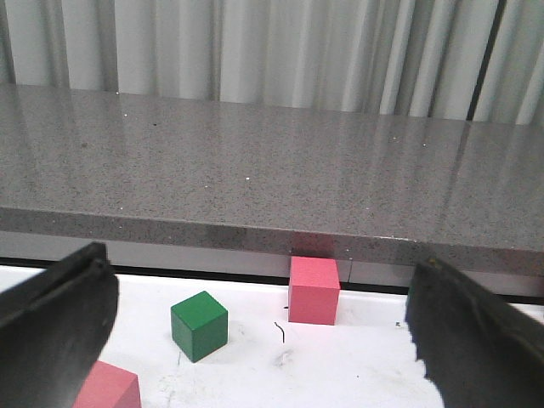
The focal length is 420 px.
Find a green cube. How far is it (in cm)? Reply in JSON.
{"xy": [199, 318], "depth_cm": 46.4}
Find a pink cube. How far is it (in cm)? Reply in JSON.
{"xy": [314, 284], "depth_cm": 51.2}
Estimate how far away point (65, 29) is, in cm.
106.9
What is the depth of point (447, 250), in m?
0.56
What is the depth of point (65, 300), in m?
0.08
